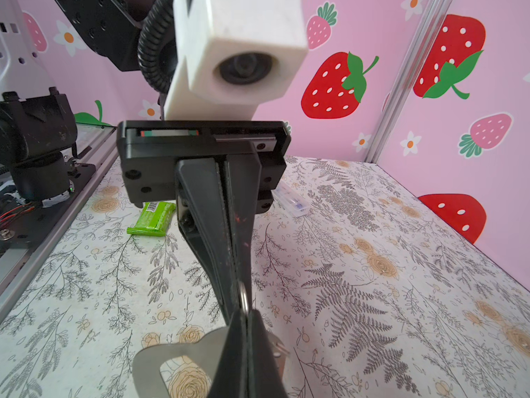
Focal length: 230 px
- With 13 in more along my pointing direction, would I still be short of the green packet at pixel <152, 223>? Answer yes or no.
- No.
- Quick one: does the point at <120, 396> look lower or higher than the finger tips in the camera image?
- Lower.
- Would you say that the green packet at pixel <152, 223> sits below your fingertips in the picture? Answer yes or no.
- No.
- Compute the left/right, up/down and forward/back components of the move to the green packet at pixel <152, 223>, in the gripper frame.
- Left by 5.4 in, down by 4.3 in, forward by 9.0 in.
